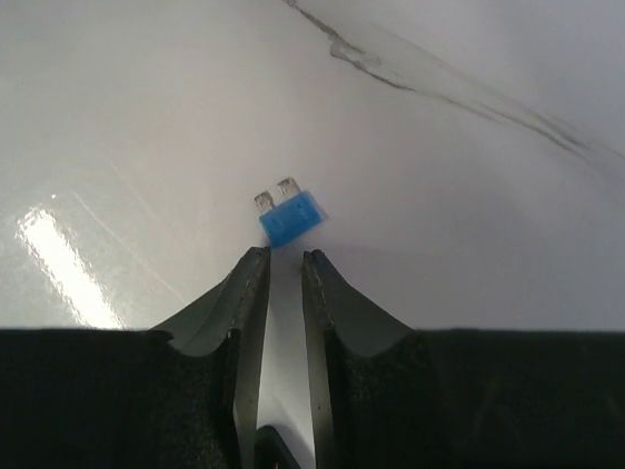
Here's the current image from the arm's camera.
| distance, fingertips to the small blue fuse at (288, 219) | 14 millimetres |
